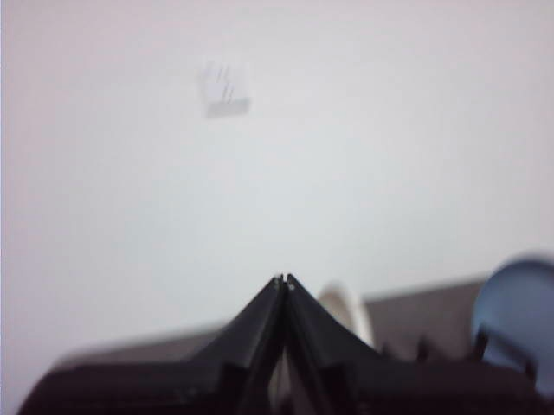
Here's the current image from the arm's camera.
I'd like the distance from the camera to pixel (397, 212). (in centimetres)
87.9 cm
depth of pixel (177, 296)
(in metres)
0.815 m
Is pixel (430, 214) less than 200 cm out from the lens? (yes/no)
yes
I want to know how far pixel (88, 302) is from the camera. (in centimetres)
77.9 cm
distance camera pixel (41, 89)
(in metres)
0.685 m
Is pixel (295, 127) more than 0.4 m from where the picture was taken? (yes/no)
yes
